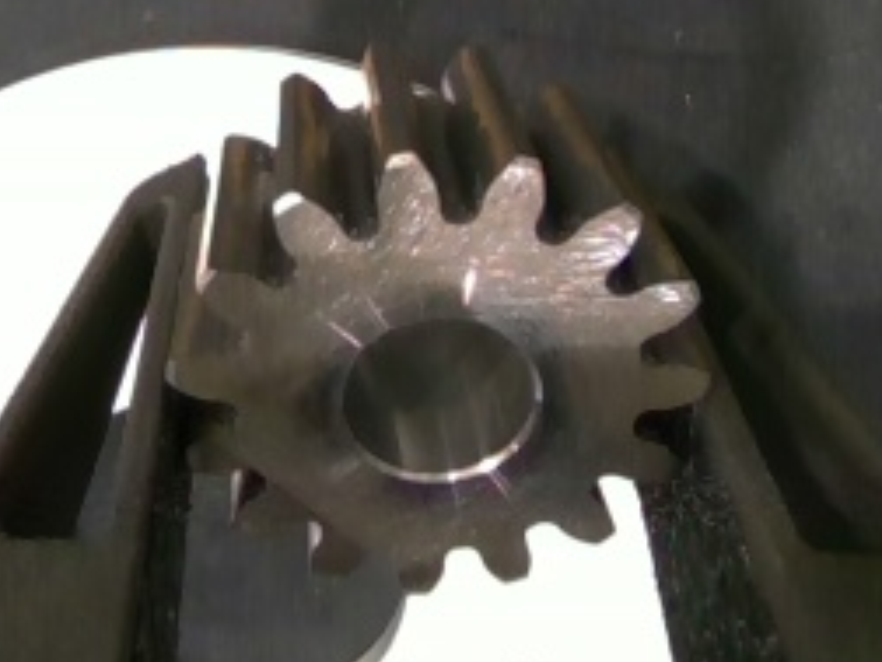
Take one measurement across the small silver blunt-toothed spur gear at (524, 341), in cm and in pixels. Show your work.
Real size ≈ 4.1 cm
Opposite edges: (204, 263), (704, 385)
Size in pixels = √((704 − 204)² + (385 − 263)²) = 515 px
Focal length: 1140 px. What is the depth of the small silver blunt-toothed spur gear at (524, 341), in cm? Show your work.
Distance from the camera = focal length × real size ÷ size in pixels = 1140 × 4.1 ÷ 515 = 9.1 cm
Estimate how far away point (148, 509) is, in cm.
7.9
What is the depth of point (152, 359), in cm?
9.3
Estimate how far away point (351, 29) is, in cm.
13.8
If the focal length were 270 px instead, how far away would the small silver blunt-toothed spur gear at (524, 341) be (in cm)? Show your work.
Distance from the camera = focal length × real size ÷ size in pixels = 270 × 4.1 ÷ 515 = 2.1 cm
